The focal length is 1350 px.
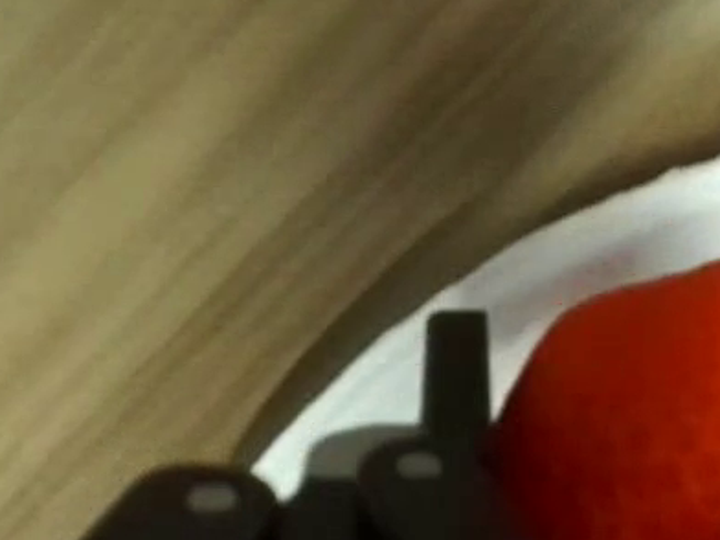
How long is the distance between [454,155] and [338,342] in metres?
0.036

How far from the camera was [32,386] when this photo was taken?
20.2 cm

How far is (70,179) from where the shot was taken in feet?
0.605

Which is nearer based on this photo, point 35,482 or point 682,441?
point 682,441

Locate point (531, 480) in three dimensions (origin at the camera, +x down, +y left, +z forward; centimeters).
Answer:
(2.2, -1.8, 14.3)

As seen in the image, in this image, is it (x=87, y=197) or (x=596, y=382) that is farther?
(x=87, y=197)

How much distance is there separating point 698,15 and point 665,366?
68 mm

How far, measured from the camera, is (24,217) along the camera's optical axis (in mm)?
186

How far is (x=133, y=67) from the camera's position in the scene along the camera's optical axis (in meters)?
0.178

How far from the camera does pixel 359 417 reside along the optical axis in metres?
0.189

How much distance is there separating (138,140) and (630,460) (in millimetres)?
82

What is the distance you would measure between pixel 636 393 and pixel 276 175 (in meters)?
0.069

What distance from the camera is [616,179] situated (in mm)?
202

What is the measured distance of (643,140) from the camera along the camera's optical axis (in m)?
0.199

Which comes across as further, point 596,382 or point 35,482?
point 35,482

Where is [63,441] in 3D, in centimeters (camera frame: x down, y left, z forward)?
(2.6, 4.5, 20.9)

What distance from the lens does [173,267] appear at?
0.641ft
